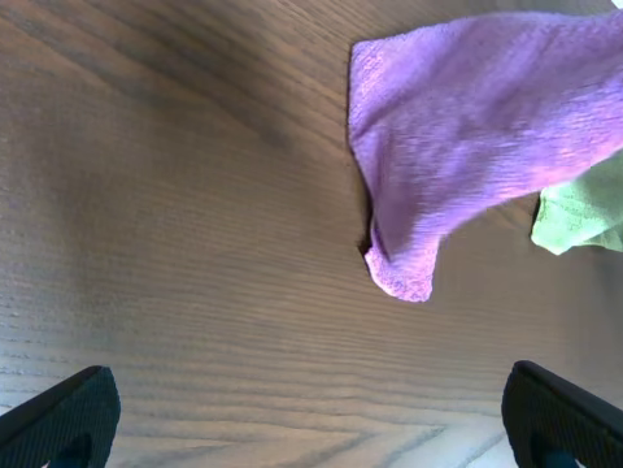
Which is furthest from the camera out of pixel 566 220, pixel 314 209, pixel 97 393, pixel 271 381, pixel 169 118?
pixel 566 220

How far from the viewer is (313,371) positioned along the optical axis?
277 mm

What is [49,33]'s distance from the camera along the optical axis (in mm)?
200

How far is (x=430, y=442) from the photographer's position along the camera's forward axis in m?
0.336

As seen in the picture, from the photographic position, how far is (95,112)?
210 mm

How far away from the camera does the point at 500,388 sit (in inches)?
15.40

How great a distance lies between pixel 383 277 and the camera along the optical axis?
1.003ft

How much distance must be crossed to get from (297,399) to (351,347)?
0.052 meters

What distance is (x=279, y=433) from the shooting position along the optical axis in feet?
0.855

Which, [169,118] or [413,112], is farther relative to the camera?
[413,112]

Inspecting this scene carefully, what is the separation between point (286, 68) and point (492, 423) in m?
0.350

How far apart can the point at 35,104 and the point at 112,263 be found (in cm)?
8.3

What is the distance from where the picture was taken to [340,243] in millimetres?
294

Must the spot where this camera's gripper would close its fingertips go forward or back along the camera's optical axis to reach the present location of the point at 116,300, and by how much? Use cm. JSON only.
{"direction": "forward", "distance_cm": 11.6}

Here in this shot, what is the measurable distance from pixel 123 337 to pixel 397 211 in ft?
0.589

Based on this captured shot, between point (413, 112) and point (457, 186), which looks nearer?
point (457, 186)

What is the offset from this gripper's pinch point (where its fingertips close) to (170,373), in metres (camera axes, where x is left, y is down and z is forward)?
(0.073, 0.041, 0.130)

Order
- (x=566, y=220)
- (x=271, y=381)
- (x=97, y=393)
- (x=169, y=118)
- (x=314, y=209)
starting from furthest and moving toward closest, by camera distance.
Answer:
1. (x=566, y=220)
2. (x=314, y=209)
3. (x=271, y=381)
4. (x=169, y=118)
5. (x=97, y=393)

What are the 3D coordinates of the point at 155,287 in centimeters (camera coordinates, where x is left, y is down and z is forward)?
(8.3, 2.9, 22.3)

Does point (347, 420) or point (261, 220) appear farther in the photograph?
point (347, 420)

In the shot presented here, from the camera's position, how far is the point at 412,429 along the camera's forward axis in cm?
32.5

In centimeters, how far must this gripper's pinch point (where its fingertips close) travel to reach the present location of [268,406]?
17.9

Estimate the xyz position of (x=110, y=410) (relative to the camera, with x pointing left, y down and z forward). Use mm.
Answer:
(45, 39, 92)

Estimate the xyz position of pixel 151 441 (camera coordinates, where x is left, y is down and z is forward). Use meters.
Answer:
(0.084, 0.109, 0.218)

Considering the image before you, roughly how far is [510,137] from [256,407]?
0.695 ft

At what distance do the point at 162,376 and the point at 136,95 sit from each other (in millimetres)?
150

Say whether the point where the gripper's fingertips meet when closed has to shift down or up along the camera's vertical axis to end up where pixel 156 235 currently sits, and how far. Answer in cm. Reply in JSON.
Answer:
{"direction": "up", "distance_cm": 3.3}
